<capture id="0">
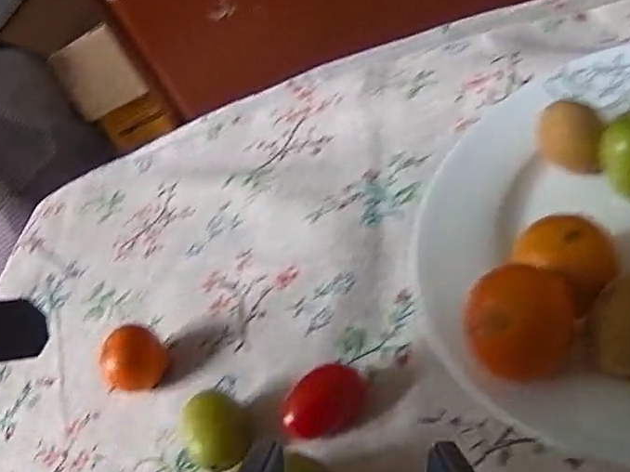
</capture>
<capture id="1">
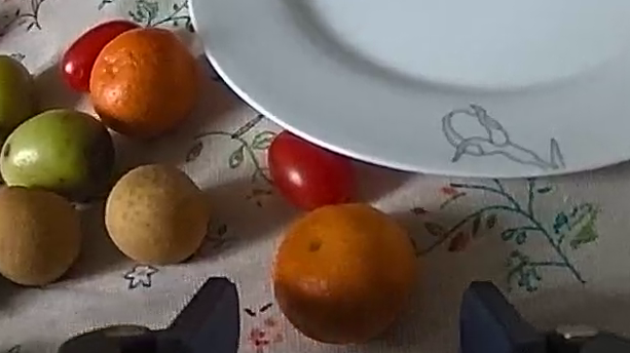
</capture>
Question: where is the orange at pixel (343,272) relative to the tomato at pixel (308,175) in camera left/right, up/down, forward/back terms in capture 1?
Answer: 9 mm right, then 19 mm down, then 33 mm back

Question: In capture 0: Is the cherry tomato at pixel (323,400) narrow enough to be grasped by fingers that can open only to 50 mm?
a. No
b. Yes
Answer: b

